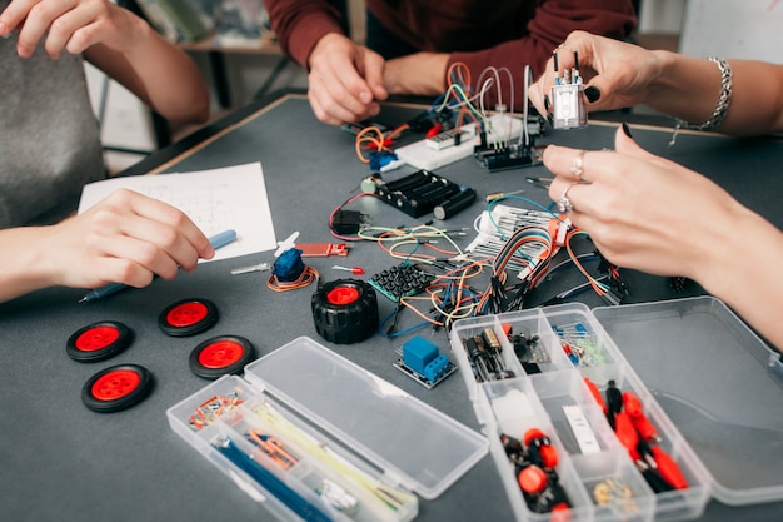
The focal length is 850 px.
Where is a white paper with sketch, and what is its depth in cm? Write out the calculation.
Position in the image: (207, 203)
Edge pixels: (86, 185), (269, 215)
Apparent span = sqrt((269 - 86)^2 + (215 - 185)^2) = 185 px
Actual span: about 16.1 cm
Distance from the camera = focal length * actual span / apparent span = 850 * 16.1 / 185 = 74.0 cm
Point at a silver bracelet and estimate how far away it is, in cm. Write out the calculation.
Position in the image: (718, 105)
Edge pixels: (673, 144), (731, 66)
Apparent span = sqrt((731 - 673)^2 + (144 - 66)^2) = 97 px
Actual span: about 8.5 cm
Distance from the camera = focal length * actual span / apparent span = 850 * 8.5 / 97 = 74.5 cm
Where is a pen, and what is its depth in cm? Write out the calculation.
Position in the image: (118, 287)
Edge pixels: (79, 302), (235, 233)
Apparent span = sqrt((235 - 79)^2 + (302 - 233)^2) = 171 px
Actual span: about 13.6 cm
Distance from the camera = focal length * actual span / apparent span = 850 * 13.6 / 171 = 67.6 cm
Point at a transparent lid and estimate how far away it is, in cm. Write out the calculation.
Position in the image: (370, 414)
Edge pixels: (263, 357), (465, 470)
Apparent span = sqrt((465 - 263)^2 + (470 - 357)^2) = 231 px
Actual span: about 14.2 cm
Distance from the camera = focal length * actual span / apparent span = 850 * 14.2 / 231 = 52.3 cm
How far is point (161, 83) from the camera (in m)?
0.879
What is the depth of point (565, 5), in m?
0.847
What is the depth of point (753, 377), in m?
0.533
